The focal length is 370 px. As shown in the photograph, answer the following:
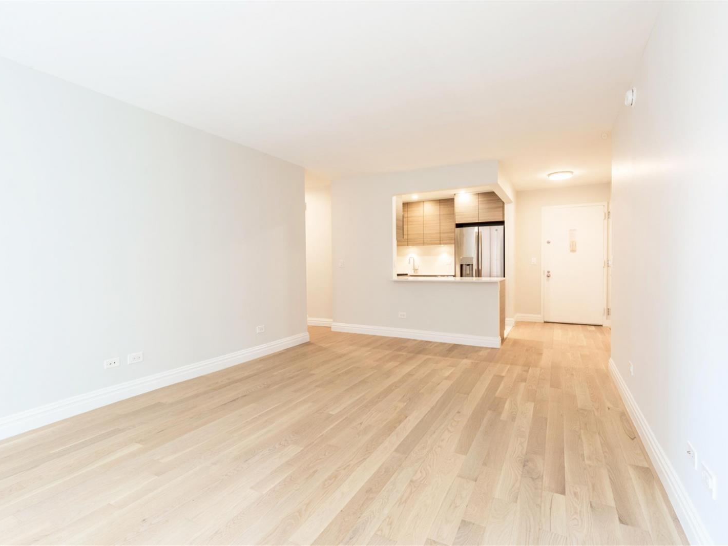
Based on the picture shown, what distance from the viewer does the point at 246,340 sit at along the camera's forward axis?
445 cm

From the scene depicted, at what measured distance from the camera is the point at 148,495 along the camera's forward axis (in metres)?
1.85

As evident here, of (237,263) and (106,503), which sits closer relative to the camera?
(106,503)

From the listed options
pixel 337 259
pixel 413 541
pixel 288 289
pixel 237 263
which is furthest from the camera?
pixel 337 259

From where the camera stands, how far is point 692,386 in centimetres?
164

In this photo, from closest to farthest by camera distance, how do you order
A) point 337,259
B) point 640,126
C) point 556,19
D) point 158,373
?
point 556,19, point 640,126, point 158,373, point 337,259

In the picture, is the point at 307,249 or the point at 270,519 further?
the point at 307,249

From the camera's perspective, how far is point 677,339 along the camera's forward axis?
185 centimetres

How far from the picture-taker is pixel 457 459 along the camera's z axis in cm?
221

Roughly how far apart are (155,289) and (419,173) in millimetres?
3954

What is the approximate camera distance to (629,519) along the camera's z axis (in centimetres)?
168

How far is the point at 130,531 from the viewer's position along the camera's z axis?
1589mm

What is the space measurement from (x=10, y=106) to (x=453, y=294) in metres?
5.09

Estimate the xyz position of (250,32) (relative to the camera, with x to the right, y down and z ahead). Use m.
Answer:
(-0.71, -1.50, 2.29)

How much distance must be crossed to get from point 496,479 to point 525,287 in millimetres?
6155

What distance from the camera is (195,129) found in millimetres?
3838

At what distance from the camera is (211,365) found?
3982 mm

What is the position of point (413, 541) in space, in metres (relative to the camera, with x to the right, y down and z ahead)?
(0.20, 1.11, 1.54)

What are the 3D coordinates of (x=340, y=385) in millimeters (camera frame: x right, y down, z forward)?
(-226, 1084, 3560)

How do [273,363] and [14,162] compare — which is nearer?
[14,162]

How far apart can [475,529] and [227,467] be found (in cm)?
137

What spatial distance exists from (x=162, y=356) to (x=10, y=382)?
44.5 inches

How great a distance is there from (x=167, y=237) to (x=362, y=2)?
2690 mm
